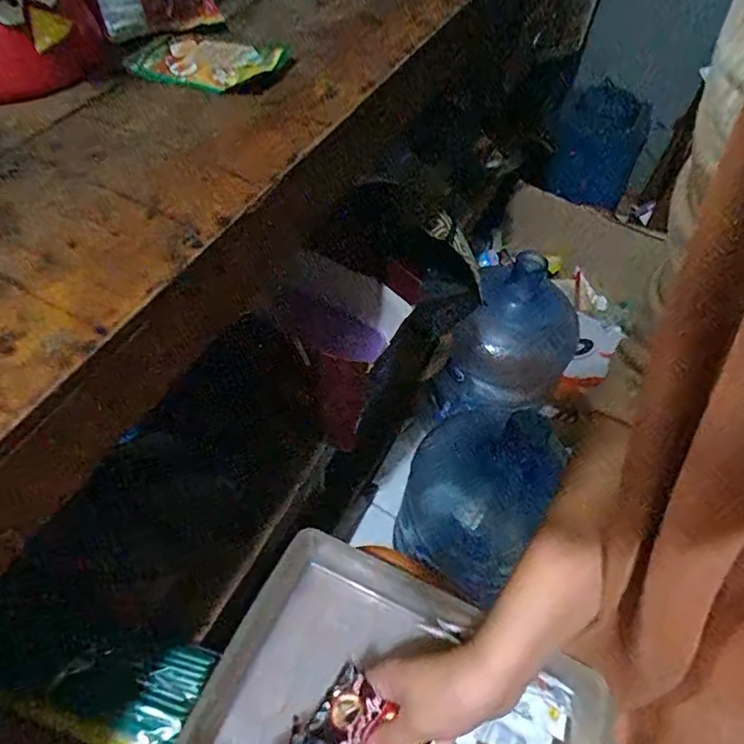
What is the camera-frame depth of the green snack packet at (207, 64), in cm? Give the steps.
Edges: (128, 56), (280, 71)
Physical span across the view ≈ 10.5 cm
Span in pixels = √((280 − 128)² + (71 − 56)²) = 153 px
Focal length ≈ 540 px
Depth = focal length × physical span / span in pixels = 540 × 10.5 / 153 = 37.1 cm
